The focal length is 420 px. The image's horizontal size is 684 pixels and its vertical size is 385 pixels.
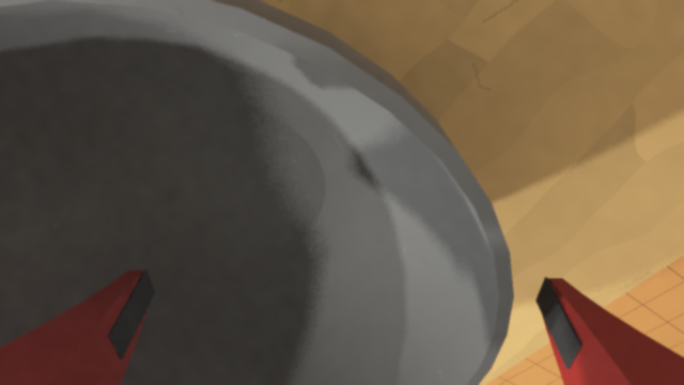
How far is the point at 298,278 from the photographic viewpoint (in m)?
0.17

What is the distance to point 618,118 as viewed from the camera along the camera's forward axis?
0.13 metres

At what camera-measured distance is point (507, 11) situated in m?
0.12

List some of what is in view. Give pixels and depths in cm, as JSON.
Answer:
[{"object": "bowl", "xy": [241, 198], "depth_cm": 15.2}]

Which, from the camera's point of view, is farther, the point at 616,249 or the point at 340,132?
the point at 616,249

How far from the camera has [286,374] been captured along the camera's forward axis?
0.519ft

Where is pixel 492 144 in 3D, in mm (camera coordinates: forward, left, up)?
(141, -50, 16)

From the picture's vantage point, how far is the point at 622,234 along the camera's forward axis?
0.16 metres

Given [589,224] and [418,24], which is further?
[589,224]

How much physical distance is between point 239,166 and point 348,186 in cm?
3.8

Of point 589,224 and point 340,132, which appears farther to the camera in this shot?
point 589,224

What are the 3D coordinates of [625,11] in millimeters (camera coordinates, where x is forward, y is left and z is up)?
(116, -78, 50)

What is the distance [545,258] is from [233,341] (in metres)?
0.13

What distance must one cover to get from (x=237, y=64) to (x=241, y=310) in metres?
0.10

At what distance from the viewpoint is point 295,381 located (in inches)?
6.16

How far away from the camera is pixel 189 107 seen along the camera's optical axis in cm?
13.2

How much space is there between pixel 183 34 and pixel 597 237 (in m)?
0.16

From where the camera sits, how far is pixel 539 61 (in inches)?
4.89
